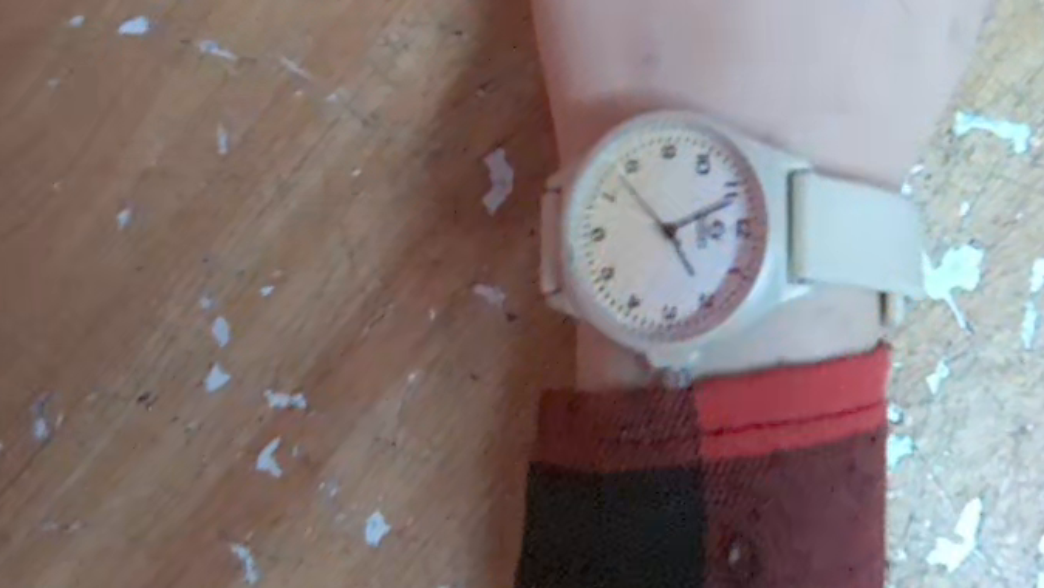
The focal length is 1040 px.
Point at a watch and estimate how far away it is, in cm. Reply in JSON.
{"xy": [698, 226], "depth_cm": 14.3}
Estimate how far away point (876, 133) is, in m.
0.16
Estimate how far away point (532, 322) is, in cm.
19.2
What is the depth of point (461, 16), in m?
0.19
